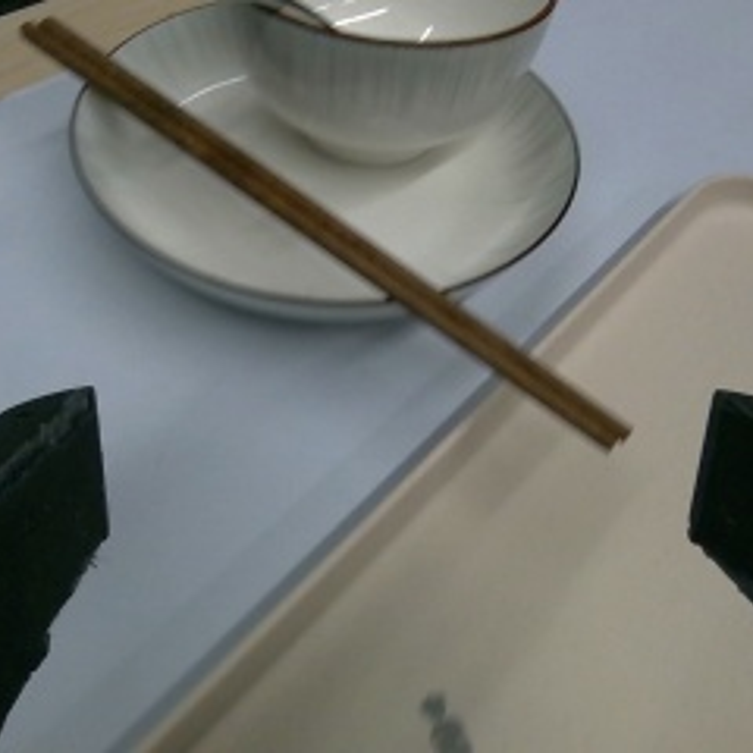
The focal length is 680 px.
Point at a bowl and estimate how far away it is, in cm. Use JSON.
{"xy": [387, 80], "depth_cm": 20.5}
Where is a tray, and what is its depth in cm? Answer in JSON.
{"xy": [522, 600], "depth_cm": 18.0}
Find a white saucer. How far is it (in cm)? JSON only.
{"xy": [462, 208], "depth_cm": 25.7}
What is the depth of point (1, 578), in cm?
6.8
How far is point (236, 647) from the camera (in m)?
0.161
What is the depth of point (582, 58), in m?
0.350
